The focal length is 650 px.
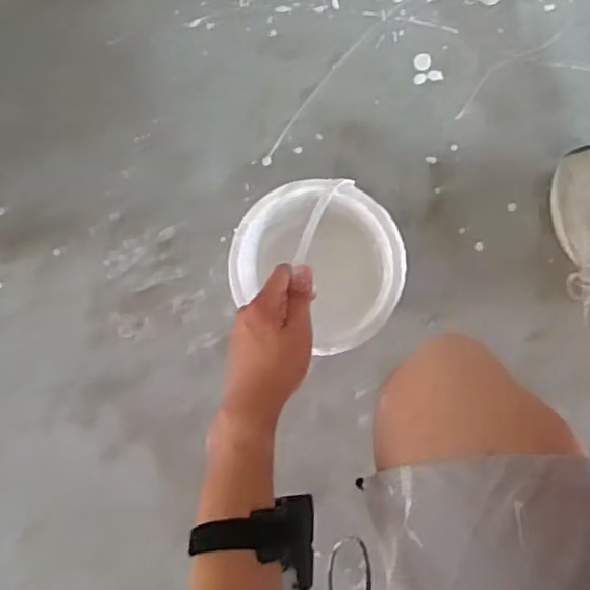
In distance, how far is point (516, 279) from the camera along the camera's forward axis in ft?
2.464

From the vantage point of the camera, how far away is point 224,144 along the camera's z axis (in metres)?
0.825

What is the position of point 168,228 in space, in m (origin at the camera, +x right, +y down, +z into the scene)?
(-0.161, -0.085, 0.830)

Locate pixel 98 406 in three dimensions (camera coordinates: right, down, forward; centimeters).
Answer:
(-24.6, 13.9, 83.1)

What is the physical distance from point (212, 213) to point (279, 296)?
297 millimetres

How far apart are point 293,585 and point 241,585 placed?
0.249 feet

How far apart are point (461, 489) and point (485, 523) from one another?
0.085ft

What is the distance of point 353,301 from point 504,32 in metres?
0.371

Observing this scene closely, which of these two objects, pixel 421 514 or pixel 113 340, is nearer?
pixel 421 514

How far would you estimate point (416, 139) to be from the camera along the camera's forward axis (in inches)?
30.63

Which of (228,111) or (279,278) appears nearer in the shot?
(279,278)

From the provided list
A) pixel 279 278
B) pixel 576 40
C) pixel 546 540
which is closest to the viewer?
pixel 546 540

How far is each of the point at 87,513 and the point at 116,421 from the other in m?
0.128

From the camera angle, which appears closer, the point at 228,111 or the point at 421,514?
the point at 421,514

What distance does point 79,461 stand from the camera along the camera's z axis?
85.2cm

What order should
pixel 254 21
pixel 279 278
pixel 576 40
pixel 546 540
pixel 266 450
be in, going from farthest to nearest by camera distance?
pixel 254 21, pixel 576 40, pixel 279 278, pixel 266 450, pixel 546 540

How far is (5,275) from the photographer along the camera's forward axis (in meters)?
0.881

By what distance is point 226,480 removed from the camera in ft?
1.637

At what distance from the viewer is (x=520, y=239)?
75.0 centimetres

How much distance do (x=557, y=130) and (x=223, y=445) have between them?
20.84 inches

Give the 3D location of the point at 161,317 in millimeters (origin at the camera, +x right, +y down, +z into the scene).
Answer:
(-168, 28, 827)

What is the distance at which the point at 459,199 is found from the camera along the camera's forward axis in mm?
768

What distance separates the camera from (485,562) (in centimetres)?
43.1
